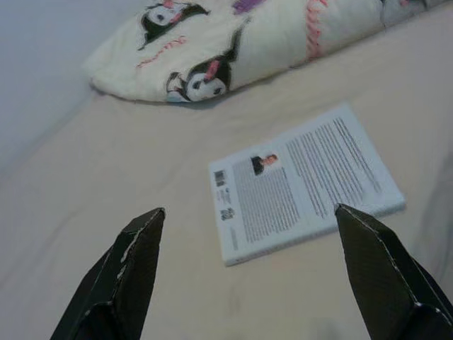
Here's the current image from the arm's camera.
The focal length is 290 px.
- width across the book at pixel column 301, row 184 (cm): 20.1
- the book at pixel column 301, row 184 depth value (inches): 13.4
